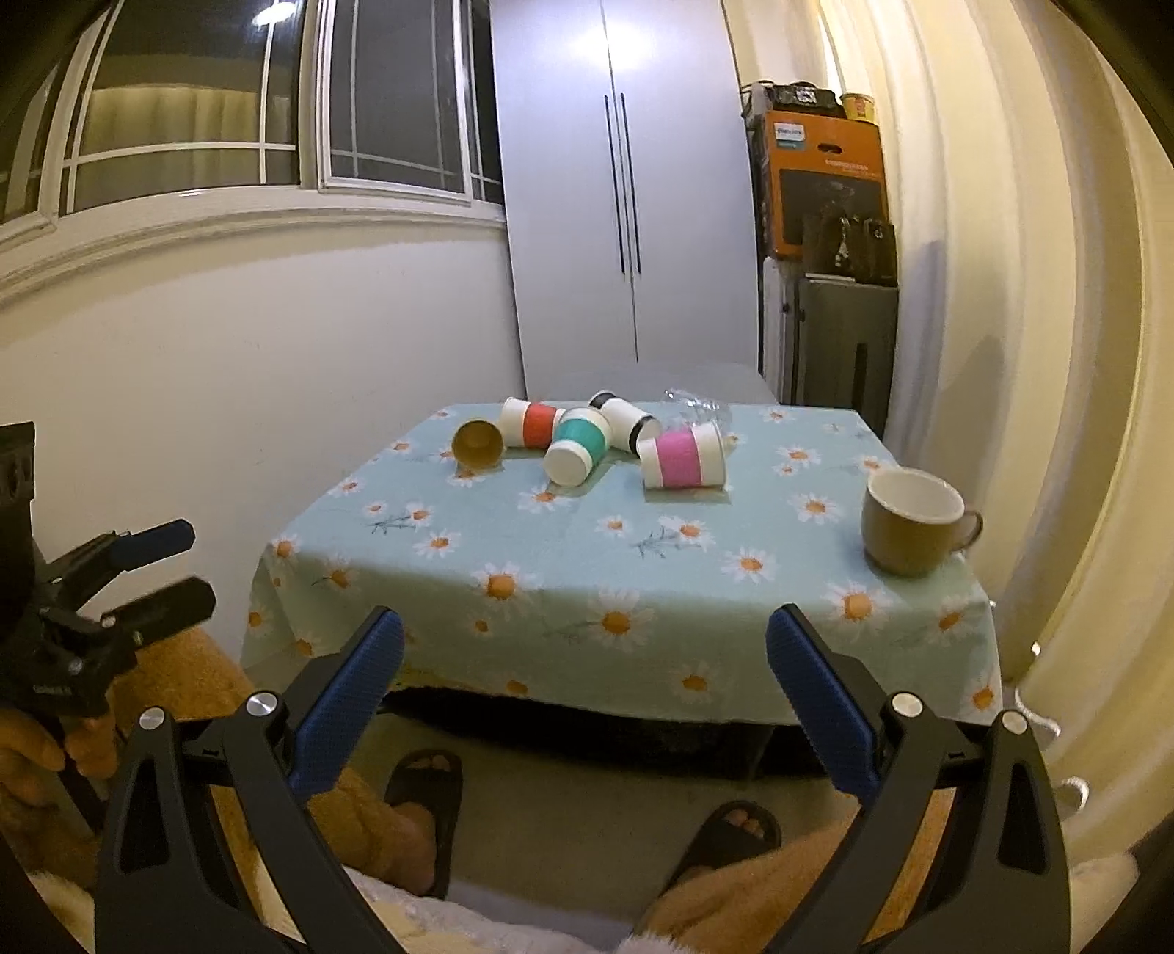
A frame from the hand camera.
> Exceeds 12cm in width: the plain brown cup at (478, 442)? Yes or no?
No
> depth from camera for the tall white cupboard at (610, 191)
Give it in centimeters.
150
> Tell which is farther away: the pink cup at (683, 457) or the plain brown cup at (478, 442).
plain brown cup
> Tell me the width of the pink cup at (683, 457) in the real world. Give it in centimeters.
9
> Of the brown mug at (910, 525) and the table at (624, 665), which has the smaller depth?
brown mug
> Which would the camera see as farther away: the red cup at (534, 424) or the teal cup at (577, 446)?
red cup
